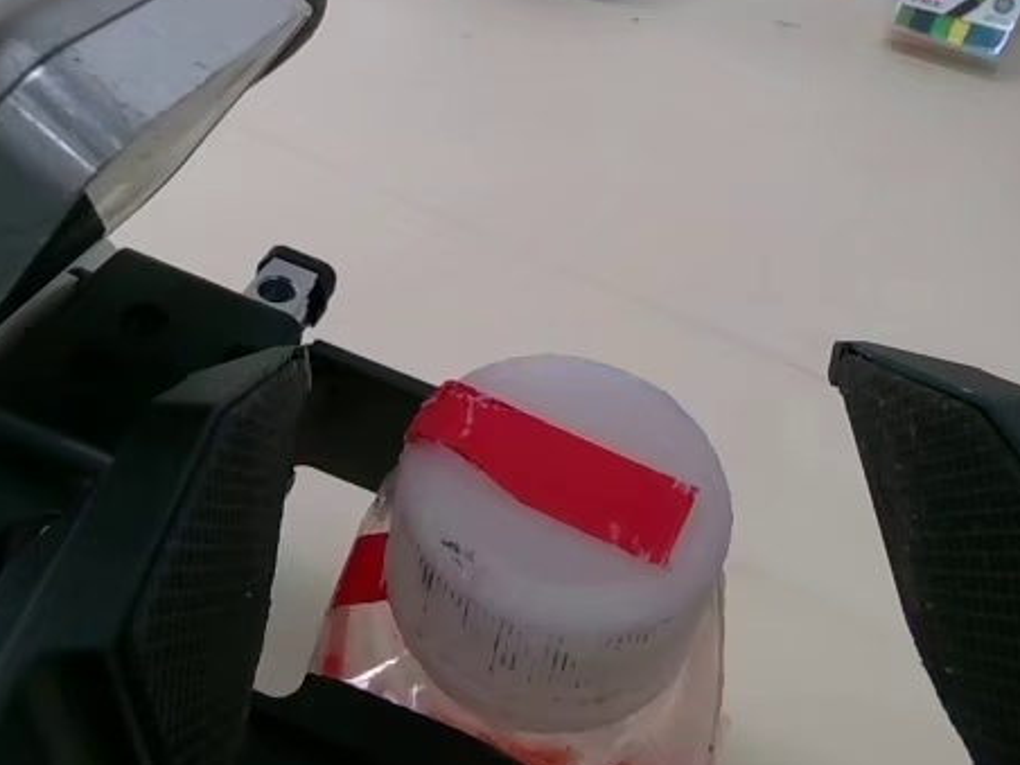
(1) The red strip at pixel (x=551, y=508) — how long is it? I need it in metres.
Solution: My estimate is 0.033 metres.
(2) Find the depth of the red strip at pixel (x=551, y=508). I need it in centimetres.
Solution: Around 9.7 centimetres.
